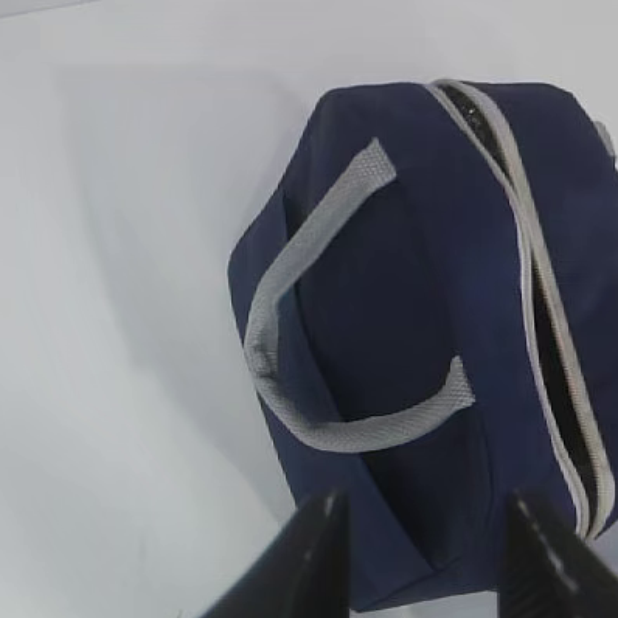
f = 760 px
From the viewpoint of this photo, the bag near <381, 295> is 34cm away.
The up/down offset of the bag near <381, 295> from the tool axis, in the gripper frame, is 3cm down.
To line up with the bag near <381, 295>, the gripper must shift left.
